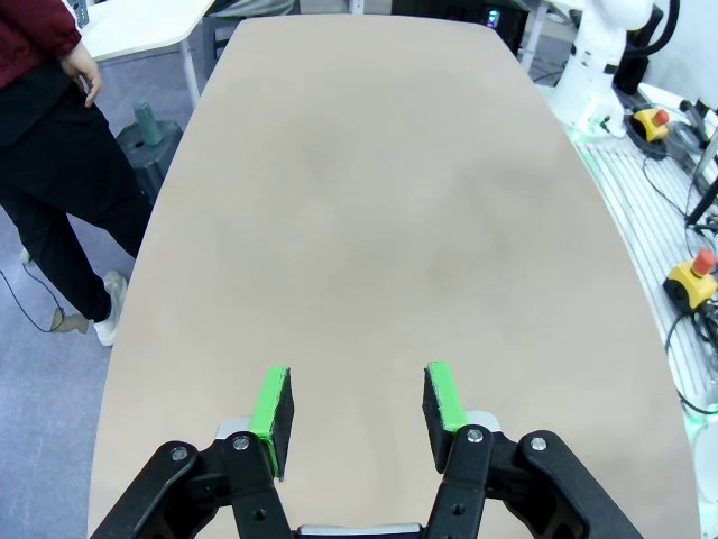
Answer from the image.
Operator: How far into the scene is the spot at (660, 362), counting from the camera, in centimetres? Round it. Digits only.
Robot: 36
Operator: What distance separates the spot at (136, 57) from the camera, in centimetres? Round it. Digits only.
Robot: 249
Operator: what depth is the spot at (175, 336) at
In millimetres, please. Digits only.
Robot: 364
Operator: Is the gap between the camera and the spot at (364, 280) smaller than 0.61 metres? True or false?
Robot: true
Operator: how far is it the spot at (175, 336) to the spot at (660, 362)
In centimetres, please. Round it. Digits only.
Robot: 52
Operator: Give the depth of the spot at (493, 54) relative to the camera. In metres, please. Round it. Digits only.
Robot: 0.73
